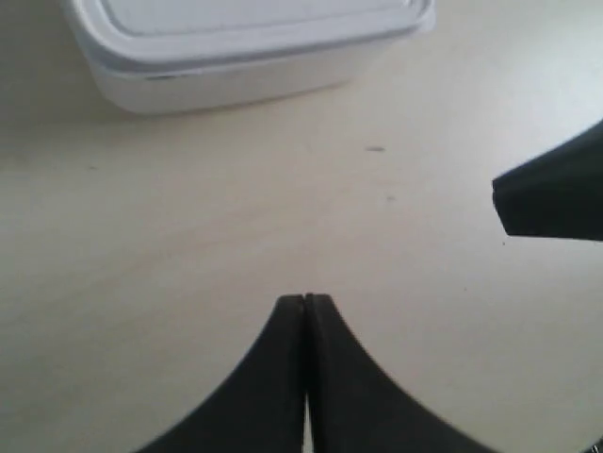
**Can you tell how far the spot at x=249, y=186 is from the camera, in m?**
approx. 0.262 metres

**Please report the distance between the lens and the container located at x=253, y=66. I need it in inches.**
approx. 8.7 inches

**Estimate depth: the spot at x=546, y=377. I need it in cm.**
approx. 29.4 centimetres

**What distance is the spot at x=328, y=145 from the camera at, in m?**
approx. 0.285 metres

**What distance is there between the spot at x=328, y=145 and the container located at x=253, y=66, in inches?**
approx. 3.2 inches

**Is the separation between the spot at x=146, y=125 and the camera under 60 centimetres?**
yes

